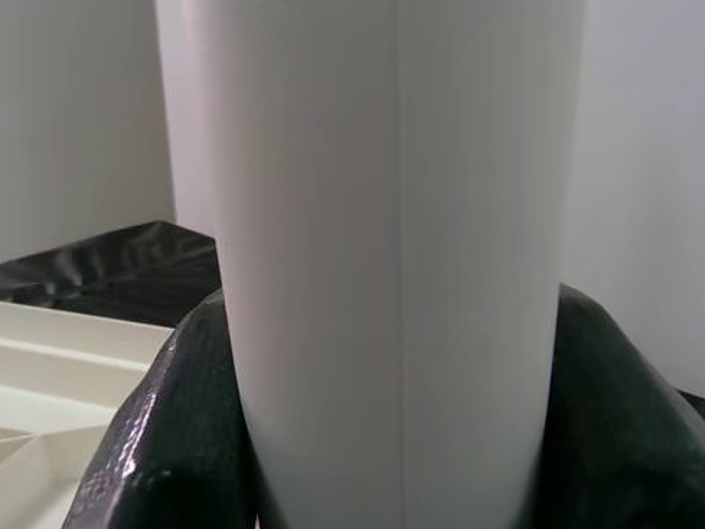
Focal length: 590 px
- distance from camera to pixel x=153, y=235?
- Pixel x=153, y=235 appears at a camera distance of 32.5 inches.
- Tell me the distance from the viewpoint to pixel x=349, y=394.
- The camera's distance to pixel x=349, y=394 comes out to 2.2 inches.
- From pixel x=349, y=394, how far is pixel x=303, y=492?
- As the crow flies, pixel x=349, y=394 to pixel x=303, y=492 is 0.5 inches.
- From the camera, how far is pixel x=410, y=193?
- From the look of it, pixel x=410, y=193 is 2.1 inches from the camera.
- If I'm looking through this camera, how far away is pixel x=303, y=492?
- Pixel x=303, y=492 has a depth from the camera of 2.4 inches.
